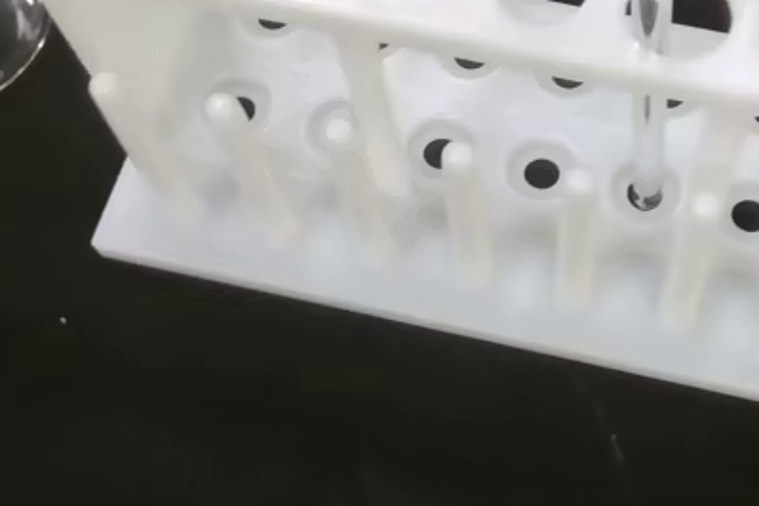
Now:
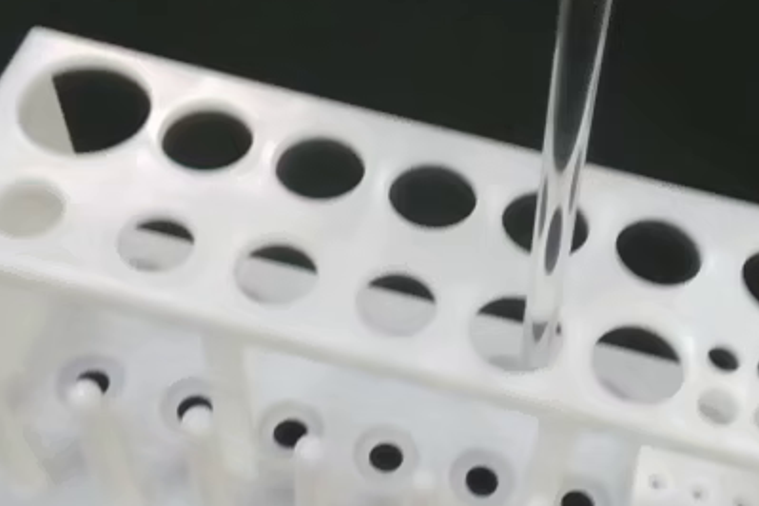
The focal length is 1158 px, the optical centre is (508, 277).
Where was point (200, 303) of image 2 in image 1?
out of view
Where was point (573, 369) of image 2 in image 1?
[742, 50]
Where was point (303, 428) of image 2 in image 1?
[451, 142]
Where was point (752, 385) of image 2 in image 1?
out of view
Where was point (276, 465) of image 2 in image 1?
[428, 184]
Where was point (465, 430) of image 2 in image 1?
[624, 141]
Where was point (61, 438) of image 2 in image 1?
[212, 164]
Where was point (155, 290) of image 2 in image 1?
out of view
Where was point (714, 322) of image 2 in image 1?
out of view
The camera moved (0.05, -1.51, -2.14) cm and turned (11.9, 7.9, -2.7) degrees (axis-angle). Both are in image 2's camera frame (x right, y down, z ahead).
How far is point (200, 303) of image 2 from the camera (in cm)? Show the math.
In image 1: out of view, so can't triangulate
Depth ≈ 25.6 cm
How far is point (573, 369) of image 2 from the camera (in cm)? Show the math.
In image 1: (742, 50)
Lens distortion: small
Corrected for the turn = (742, 50) rotated by (-11.9, -7.9, 2.7) degrees = (581, 303)
Disparity in y = 303 − 369 = -66 px
Pixels from centre = 303 − 277 = 26 px
Depth = (focal length × move down − pixels from centre × move ahead) ÷ disparity = (1158 × (-1.51) − 26 × (-2.14)) ÷ (-66) = (-1748.58 − (-55.64)) ÷ (-66) = -1692.94 ÷ (-66) = 25.7 cm
